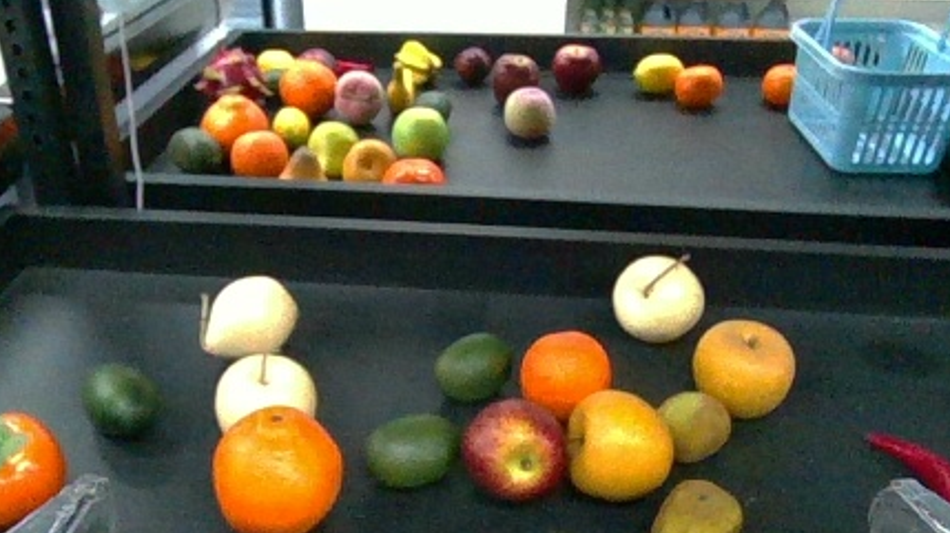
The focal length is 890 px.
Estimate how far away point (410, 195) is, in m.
1.08
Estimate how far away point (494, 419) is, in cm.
68.7
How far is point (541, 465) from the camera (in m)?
0.67
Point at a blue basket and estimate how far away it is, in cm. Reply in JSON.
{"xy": [880, 113], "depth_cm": 135.8}
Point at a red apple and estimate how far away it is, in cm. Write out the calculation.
Position in the image: (514, 441)
Endpoints: (461, 450), (565, 450)
Size in the image = 565 - 461 = 104 px
Physical size ≈ 8.0 cm
Depth = focal length * physical size / size in the image = 890 * 8.0 / 104 = 68.5 cm
